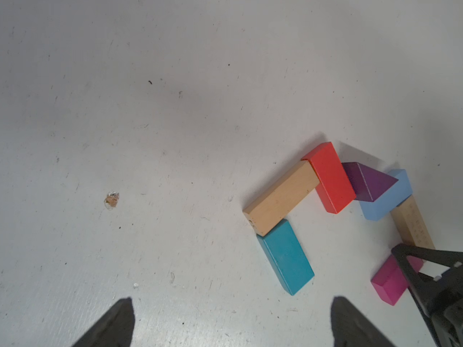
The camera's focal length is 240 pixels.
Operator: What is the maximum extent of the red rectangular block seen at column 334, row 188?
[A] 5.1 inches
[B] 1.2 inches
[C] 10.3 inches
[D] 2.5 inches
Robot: D
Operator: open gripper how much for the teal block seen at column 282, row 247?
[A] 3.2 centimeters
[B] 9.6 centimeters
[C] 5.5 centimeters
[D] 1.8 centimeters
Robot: A
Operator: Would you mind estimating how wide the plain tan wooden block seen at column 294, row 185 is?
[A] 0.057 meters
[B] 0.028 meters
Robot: B
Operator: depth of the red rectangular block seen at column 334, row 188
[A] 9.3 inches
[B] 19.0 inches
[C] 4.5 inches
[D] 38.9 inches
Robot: A
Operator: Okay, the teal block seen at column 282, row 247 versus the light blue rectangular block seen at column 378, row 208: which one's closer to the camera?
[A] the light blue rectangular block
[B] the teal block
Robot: B
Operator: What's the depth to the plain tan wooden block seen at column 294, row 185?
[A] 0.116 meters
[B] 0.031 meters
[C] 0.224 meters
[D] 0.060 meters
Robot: C
